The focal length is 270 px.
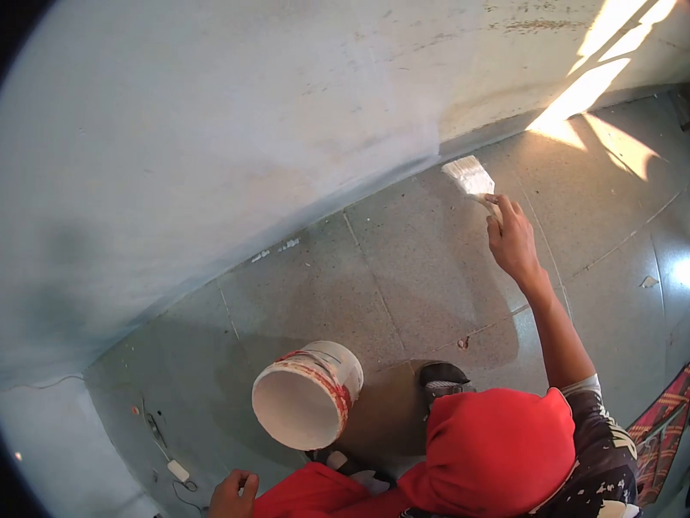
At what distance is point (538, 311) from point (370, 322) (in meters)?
0.35

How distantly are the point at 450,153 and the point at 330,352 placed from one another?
0.49m

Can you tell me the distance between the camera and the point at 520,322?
468 mm

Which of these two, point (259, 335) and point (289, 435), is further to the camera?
point (259, 335)

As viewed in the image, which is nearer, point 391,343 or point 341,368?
point 341,368

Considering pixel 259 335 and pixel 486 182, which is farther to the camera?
pixel 259 335

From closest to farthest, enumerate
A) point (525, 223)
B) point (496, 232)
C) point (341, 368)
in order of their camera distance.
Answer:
1. point (525, 223)
2. point (496, 232)
3. point (341, 368)

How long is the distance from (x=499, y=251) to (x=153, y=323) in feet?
3.42

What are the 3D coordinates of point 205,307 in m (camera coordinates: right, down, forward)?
(-0.402, 0.135, 0.674)

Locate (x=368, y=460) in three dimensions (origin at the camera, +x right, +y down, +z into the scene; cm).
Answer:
(4.5, 49.2, 51.0)

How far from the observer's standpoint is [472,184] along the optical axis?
1.359ft

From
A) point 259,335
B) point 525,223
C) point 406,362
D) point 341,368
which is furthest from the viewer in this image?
point 259,335

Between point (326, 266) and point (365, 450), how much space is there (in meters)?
0.46

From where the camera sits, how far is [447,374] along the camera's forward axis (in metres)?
0.48

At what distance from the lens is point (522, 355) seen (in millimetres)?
462

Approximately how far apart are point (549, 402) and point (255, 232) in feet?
1.77

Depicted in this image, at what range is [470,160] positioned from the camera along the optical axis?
0.43 metres

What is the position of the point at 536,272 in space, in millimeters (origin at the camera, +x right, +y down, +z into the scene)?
(289, 20, 325)

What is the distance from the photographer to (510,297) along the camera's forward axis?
477mm

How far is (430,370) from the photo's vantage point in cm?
49.7

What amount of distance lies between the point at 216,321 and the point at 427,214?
24.04 inches

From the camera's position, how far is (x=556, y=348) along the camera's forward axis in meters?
0.29

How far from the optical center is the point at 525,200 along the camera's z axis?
1.575ft
